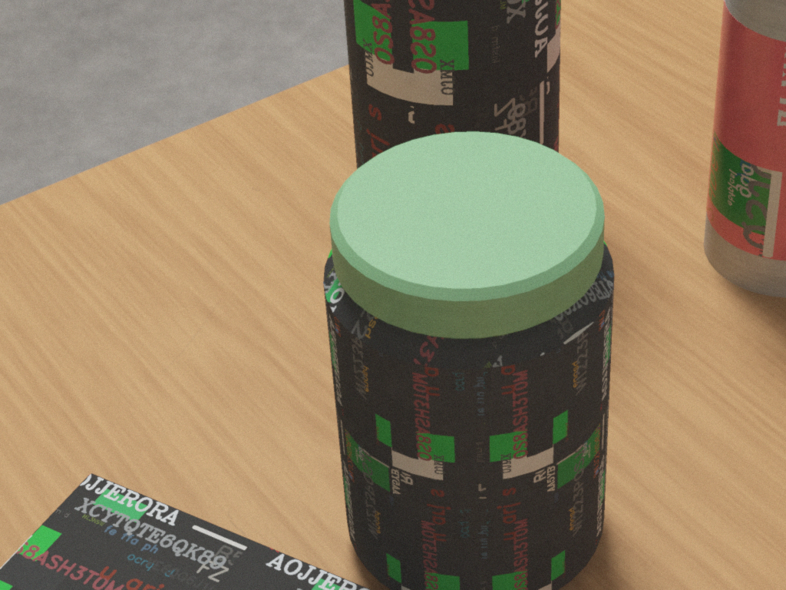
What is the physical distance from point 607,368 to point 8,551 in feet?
0.586

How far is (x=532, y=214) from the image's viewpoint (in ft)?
1.329

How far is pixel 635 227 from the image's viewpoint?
22.88 inches

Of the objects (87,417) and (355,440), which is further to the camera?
(87,417)

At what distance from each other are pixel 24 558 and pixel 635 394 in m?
0.185

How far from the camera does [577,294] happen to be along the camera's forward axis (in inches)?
15.72

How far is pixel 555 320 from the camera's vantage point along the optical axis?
400mm

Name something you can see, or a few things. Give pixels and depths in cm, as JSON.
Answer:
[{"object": "jar", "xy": [471, 362], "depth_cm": 39.5}]

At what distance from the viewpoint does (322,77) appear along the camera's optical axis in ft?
2.170

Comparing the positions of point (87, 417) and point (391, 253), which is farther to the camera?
point (87, 417)

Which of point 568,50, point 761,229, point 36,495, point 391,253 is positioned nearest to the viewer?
point 391,253

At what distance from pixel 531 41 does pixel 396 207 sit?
143mm

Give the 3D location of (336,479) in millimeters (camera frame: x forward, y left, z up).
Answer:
(498, 16, -53)

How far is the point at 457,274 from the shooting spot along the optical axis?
1.278 ft

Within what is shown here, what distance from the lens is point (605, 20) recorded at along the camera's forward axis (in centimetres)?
68.3

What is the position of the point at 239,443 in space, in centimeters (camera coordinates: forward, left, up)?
(51.1, 4.5, -4.4)

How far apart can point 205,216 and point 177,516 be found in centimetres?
15.0

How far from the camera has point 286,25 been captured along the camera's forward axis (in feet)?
7.523
